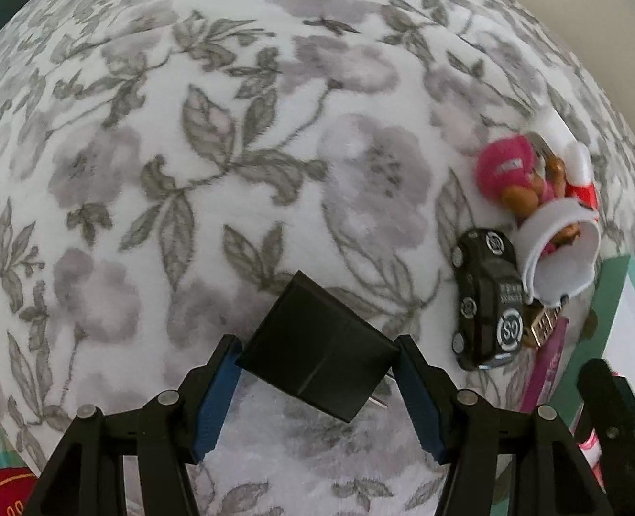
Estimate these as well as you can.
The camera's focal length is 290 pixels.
how far away is the spot at column 456, row 332 from the camera in this shot
Round it.
Answer: 5 in
Please estimate how far the spot at column 221, row 220 lies from the spot at column 125, row 108. Round it.
Answer: 4 in
How far away from the viewer does the spot at column 227, row 474 sit? Round it.
Answer: 5 in
